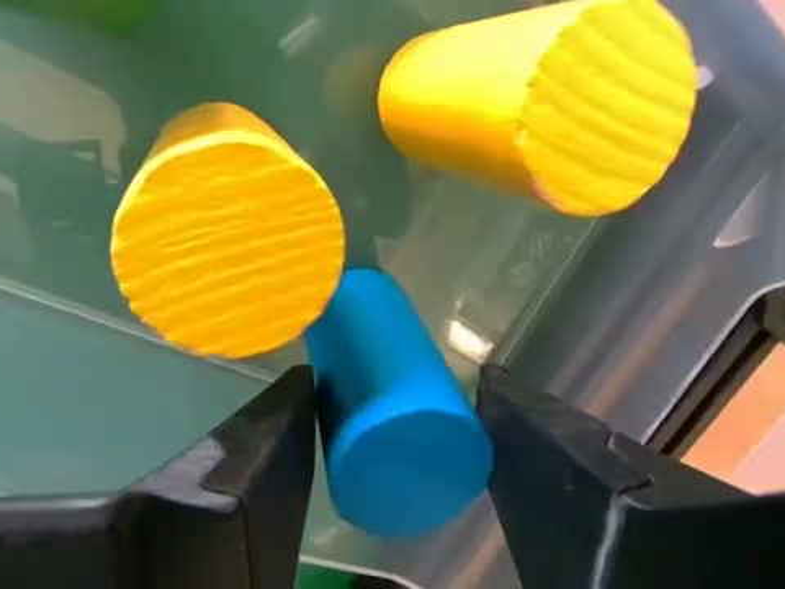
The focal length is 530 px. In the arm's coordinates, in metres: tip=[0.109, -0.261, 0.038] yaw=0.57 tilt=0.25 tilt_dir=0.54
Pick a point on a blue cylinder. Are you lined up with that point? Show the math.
Blue cylinder: at (393, 408)
Spot straight below the gripper: (404, 384)
Error right in the picture: about -0.010 m
Error up in the picture: about 0.009 m (measured parallel to the ground, though from here the point appears below the landing spot)
Picture right, in the arm's axes = (cos(yaw), sin(yaw)) = (cos(0.57), sin(0.57)) = (0.842, 0.540)
Picture up, in the arm's axes = (-sin(yaw), cos(yaw)) = (-0.540, 0.842)
Move = error right * picture right + error up * picture up = -0.010 * (0.842, 0.540) + 0.009 * (-0.540, 0.842) = (-0.013, 0.002) m
New position = tip + move = (0.109, -0.261) + (-0.013, 0.002) = (0.096, -0.259) m
Length of the move = sqrt((-0.013)^2 + 0.002^2) = 0.013 m
Lined up (within 0.02 m)? 0.013 < 0.02, so yes
